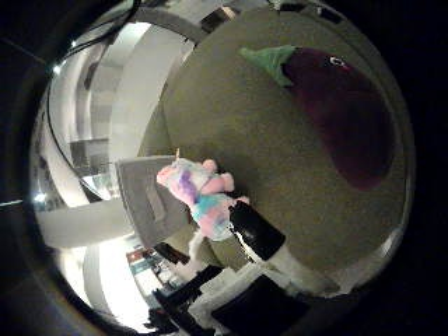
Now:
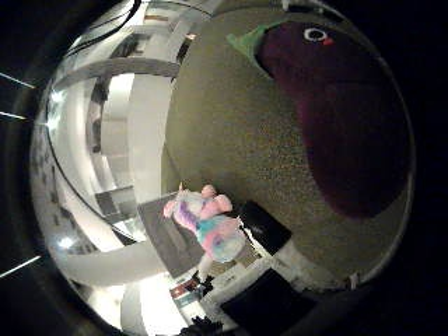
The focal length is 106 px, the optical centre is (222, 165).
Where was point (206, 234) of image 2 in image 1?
[207, 210]
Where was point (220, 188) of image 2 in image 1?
[222, 165]
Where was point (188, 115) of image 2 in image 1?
[207, 80]
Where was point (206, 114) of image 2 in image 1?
[232, 87]
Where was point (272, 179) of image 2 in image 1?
[279, 174]
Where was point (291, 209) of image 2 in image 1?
[285, 204]
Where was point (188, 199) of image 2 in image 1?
[193, 170]
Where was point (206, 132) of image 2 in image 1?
[225, 105]
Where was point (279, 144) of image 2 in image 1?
[297, 148]
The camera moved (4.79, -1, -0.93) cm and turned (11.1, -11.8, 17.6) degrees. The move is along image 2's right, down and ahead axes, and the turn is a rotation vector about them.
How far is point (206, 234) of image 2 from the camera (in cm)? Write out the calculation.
Match in image 1: (207, 210)
Lens distortion: too large to triangulate
Estimated depth ~ 12.0 cm
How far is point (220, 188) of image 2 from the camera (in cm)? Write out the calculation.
Match in image 1: (222, 165)
Lens distortion: small
Corrected for the turn = (222, 165) rotated by (-11.1, 11.8, -17.6) degrees = (247, 182)
Parallax in x = 247 - 220 = 27 px
Pixels from centre = 247 - 222 = 25 px
Depth = (focal length * move right - pixels from centre * move ahead) / parallax = (106 * 4.79 - 25 * (-0.93)) / 27 = (507.74 - (-23.25)) / 27 = 530.99 / 27 = 19.7 cm
